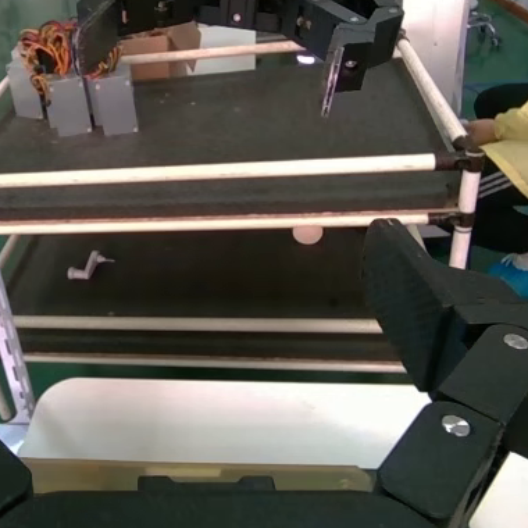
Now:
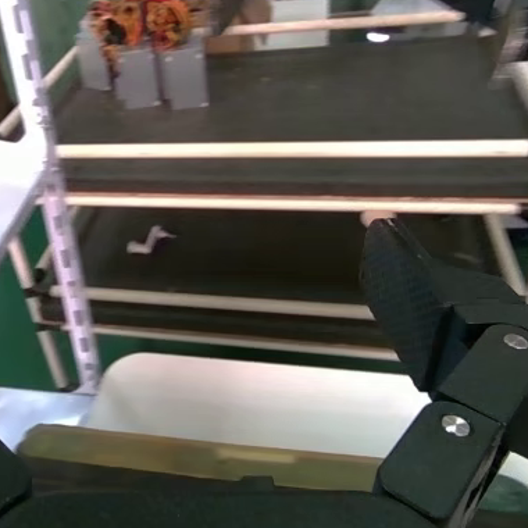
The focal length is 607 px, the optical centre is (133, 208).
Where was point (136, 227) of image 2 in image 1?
[74, 253]
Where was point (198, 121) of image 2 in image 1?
[129, 146]
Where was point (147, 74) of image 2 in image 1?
[79, 102]
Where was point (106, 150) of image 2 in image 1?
[38, 178]
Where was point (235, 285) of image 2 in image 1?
[173, 305]
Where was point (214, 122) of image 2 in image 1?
[145, 147]
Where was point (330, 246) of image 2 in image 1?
[263, 263]
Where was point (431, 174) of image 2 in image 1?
[350, 189]
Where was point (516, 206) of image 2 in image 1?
[426, 216]
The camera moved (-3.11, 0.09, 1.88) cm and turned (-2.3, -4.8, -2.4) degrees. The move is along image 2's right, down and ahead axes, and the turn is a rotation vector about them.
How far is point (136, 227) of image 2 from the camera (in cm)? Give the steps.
Match in image 1: (74, 253)
Lens distortion: small
Without the rotation = (74, 253) rotated by (2.3, 4.8, 2.4) degrees = (124, 227)
Shift in x = 124 - 136 = -12 px
Pixels from centre = 124 - 133 = -9 px
Depth = (focal length * move right - pixels from centre * move ahead) / shift = (607 * (-3.11) - (-9) * 1.88) / (-12) = (-1887.77 - (-16.92)) / (-12) = -1870.85 / (-12) = 155.9 cm
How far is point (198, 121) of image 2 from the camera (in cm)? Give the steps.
Match in image 1: (129, 146)
Lens distortion: small
Without the rotation = (129, 146) rotated by (2.3, 4.8, 2.4) degrees = (183, 122)
Shift in x = 183 - 198 = -15 px
Pixels from centre = 183 - 133 = 50 px
Depth = (focal length * move right - pixels from centre * move ahead) / shift = (607 * (-3.11) - 50 * 1.88) / (-15) = (-1887.77 - 94) / (-15) = -1981.77 / (-15) = 132.1 cm
